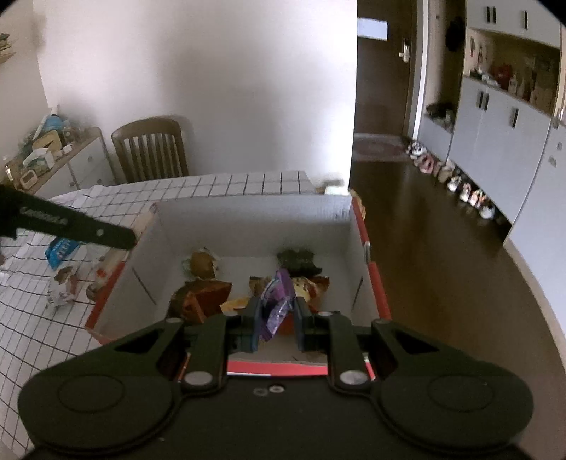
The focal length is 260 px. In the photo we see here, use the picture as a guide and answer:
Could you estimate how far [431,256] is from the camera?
4.619ft

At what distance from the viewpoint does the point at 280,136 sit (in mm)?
1196

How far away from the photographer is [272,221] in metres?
0.37

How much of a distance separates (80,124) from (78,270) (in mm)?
1198

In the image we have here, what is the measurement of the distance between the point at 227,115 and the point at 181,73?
31.1cm

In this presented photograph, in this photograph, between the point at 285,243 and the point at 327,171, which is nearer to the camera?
the point at 285,243

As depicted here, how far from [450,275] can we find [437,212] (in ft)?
2.10

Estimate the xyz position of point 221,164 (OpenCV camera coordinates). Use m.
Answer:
(-0.287, -0.396, 1.290)

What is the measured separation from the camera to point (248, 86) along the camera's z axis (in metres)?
1.03

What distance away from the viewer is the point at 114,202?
0.57 metres

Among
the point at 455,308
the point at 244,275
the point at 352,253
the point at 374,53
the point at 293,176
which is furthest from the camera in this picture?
the point at 374,53

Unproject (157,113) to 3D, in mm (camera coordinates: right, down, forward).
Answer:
(-586, -630, 1085)

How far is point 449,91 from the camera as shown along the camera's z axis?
2082mm

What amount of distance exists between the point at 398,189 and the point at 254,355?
80.33 inches

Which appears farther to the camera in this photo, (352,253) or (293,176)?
(293,176)

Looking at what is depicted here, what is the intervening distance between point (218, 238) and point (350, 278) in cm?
20.2

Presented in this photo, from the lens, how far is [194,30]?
82.7 centimetres

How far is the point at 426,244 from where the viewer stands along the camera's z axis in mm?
1486

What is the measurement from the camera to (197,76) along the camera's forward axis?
0.98m

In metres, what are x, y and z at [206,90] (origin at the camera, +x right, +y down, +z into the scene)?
(-0.325, -0.690, 1.030)

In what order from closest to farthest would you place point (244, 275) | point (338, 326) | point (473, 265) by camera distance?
point (338, 326), point (244, 275), point (473, 265)

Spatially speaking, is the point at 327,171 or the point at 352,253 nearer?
the point at 352,253

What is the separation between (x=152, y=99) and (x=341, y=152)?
984 millimetres
